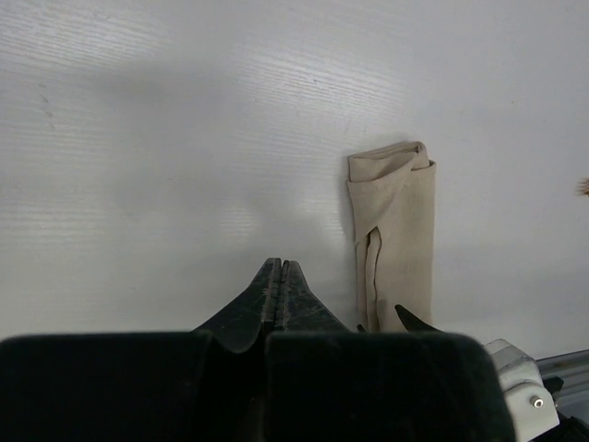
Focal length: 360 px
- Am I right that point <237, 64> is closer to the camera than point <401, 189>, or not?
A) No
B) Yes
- B) Yes
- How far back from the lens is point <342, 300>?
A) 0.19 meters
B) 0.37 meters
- B) 0.37 meters
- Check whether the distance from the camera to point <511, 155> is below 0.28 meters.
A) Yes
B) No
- B) No
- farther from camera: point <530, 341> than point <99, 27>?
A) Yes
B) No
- A) Yes
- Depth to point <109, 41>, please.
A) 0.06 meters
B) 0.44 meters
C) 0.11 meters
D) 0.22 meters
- D) 0.22 meters
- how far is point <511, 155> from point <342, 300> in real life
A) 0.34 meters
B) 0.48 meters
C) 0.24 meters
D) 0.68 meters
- C) 0.24 meters
